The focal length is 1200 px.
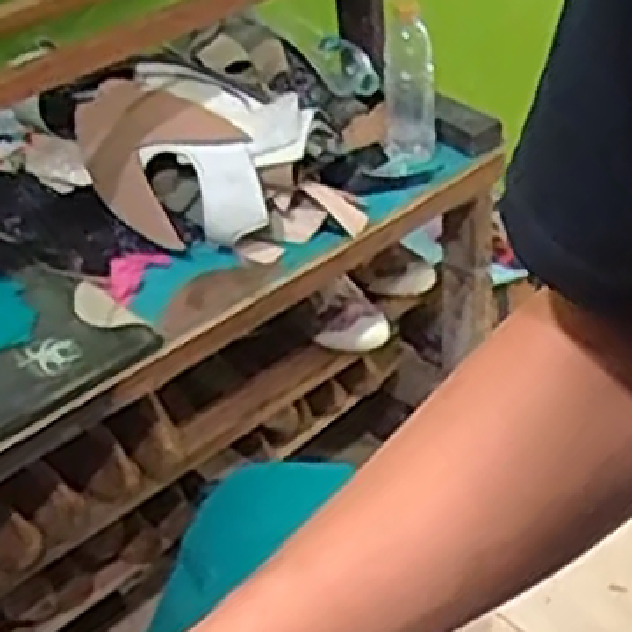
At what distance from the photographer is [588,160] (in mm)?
369

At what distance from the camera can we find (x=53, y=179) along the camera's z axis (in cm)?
127.6

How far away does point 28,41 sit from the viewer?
126.8 centimetres

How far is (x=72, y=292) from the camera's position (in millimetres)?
1212

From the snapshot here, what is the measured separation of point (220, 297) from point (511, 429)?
796 millimetres

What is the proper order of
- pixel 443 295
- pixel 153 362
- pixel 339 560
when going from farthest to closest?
pixel 443 295
pixel 153 362
pixel 339 560

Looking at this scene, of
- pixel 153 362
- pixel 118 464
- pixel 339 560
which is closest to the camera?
pixel 339 560

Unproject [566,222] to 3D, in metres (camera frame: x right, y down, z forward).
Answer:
(0.082, -0.031, 0.386)

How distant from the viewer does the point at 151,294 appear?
1.201 metres

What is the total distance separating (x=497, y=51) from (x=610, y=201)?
1.610 metres

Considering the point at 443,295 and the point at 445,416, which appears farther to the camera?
the point at 443,295

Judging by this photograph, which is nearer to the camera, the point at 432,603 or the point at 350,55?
the point at 432,603

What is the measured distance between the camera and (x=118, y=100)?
4.130 feet

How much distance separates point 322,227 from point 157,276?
7.18 inches

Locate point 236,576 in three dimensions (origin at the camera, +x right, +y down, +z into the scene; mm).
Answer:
(-86, 283, 1335)

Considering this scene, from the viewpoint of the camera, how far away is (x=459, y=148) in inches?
53.28

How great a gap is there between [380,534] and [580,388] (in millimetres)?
88

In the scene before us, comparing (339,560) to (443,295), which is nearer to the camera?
(339,560)

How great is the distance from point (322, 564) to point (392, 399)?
1314 millimetres

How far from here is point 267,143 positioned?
123.4 centimetres

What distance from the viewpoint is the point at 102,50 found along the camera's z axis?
3.658 ft

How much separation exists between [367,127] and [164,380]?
17.11 inches

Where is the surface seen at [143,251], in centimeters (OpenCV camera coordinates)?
(-17.7, -6.6, 124.4)
